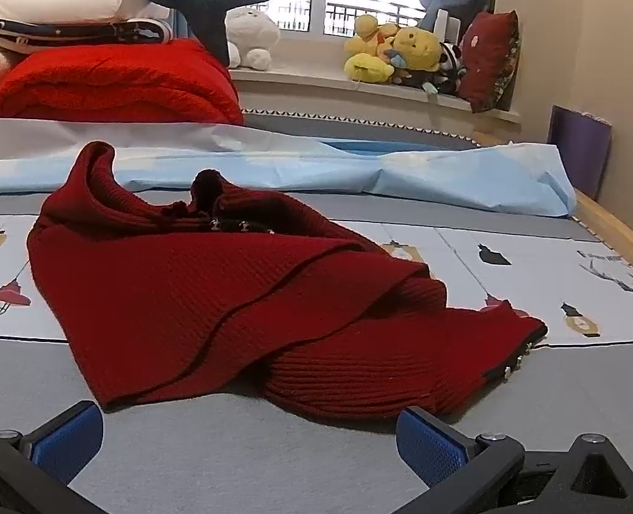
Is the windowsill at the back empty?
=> No, it has plush toys on it.
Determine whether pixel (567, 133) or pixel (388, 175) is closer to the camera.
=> Pixel (388, 175) is closer.
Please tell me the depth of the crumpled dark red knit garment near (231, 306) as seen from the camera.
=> Around 37.4 centimeters.
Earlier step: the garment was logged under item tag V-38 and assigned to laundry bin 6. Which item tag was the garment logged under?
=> The garment was logged under item tag V-38.
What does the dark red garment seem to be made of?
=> Ribbed knit fabric
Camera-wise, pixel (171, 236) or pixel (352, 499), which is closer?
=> Pixel (352, 499), by the look of it.
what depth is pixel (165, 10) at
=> 95.2 centimeters from the camera.
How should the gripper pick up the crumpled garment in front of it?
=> Pinch a raised fold gently and lift slowly so the fabric doesn't snag or stretch.
